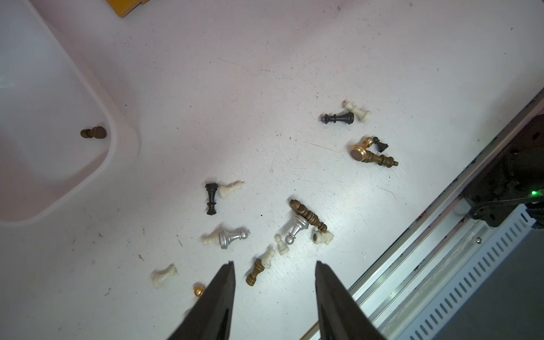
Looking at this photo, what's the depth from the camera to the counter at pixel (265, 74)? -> 11.6 in
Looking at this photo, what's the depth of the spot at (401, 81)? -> 12.2 in
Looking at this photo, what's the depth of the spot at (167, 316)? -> 10.4 in
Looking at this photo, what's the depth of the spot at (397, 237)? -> 11.6 in
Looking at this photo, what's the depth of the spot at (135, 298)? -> 10.3 in
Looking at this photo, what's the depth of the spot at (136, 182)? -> 10.7 in
